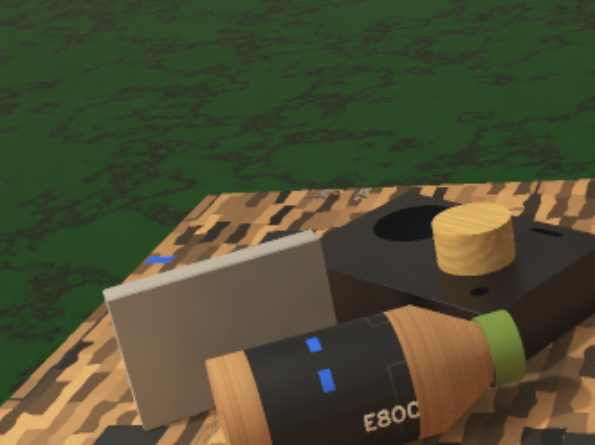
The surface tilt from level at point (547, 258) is 0°.
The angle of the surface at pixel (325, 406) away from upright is 23°.
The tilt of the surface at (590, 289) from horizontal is 90°.
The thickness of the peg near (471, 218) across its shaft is 37 mm.
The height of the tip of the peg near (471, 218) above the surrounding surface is 20 mm.
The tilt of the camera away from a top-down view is 68°.
